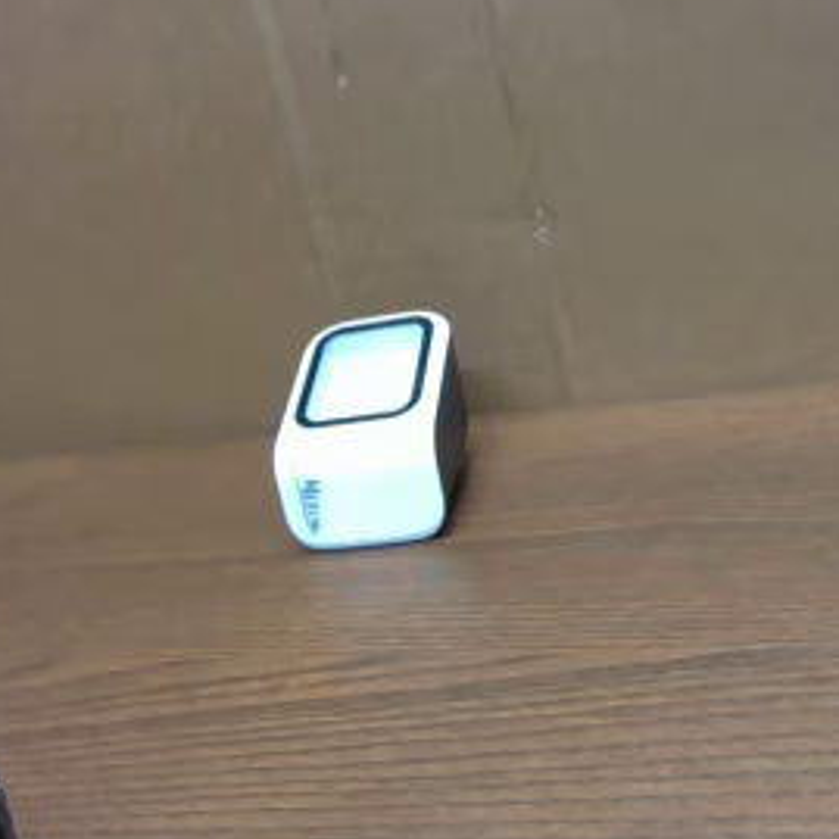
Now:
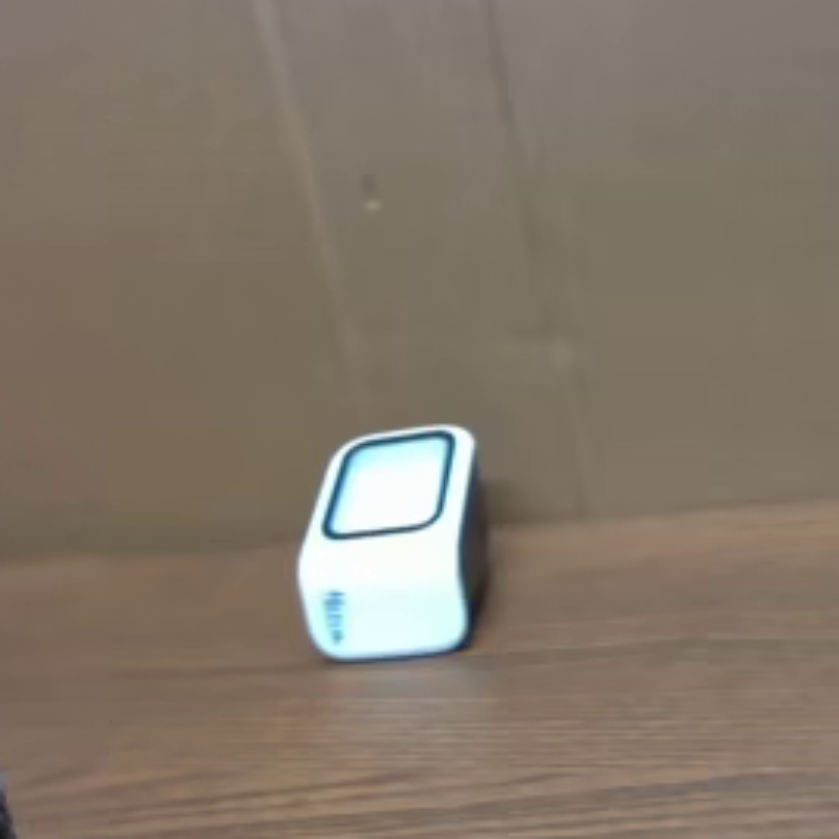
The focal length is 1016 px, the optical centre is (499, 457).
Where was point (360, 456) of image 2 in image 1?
[334, 344]
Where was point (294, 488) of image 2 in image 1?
[267, 379]
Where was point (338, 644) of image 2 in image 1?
[315, 533]
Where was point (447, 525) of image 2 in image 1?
[423, 411]
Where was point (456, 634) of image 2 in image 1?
[435, 522]
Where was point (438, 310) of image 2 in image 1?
[412, 192]
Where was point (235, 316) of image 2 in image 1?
[202, 202]
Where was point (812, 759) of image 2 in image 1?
[793, 635]
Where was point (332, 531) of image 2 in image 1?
[306, 420]
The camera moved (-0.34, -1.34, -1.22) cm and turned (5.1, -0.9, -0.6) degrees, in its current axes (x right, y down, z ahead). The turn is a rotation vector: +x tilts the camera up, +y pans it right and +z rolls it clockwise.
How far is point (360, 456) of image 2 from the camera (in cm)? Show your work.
Match in image 1: (334, 344)
Lens distortion: small
Corrected for the turn = (334, 344) rotated by (-5.1, 0.9, 0.6) degrees = (352, 433)
Shift in y = 433 − 456 = -23 px
Pixels from centre = 433 − 457 = -24 px
Depth = (focal length × move down − pixels from centre × move ahead) ÷ shift = (1016 × (-1.34) − (-24) × (-1.22)) ÷ (-23) = (-1361.44 − 29.28) ÷ (-23) = -1390.72 ÷ (-23) = 60.5 cm
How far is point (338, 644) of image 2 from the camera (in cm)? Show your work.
Match in image 1: (315, 533)
Lens distortion: small
Corrected for the turn = (315, 533) rotated by (-5.1, 0.9, 0.6) degrees = (328, 623)
Shift in y = 623 − 644 = -21 px
Pixels from centre = 623 − 457 = 166 px
Depth = (focal length × move down − pixels from centre × move ahead) ÷ shift = (1016 × (-1.34) − 166 × (-1.22)) ÷ (-21) = (-1361.44 − (-202.52)) ÷ (-21) = -1158.92 ÷ (-21) = 55.2 cm
